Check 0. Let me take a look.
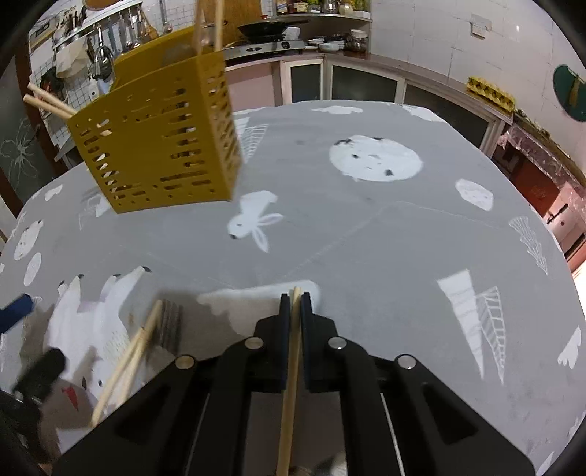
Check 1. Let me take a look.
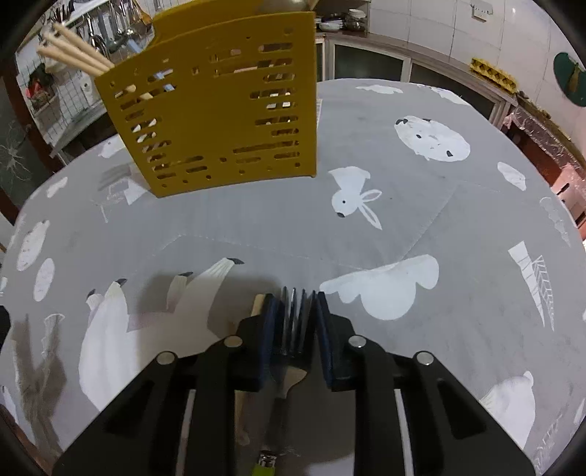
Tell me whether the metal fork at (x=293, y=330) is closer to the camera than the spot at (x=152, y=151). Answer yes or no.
yes
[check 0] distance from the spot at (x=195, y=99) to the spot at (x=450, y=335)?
Approximately 0.236 m.
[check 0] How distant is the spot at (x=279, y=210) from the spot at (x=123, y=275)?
Around 0.147 m.
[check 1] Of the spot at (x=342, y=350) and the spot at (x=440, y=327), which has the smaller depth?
The spot at (x=342, y=350) is nearer the lens.
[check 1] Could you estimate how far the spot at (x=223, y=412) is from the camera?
That's 0.046 m.
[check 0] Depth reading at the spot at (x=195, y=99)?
0.124 m or so.
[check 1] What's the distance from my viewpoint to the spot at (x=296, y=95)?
Depth: 0.123 m.
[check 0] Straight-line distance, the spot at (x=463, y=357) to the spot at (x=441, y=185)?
It's about 0.176 m.
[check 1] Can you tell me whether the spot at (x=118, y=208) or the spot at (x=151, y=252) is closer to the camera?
That would be the spot at (x=151, y=252).
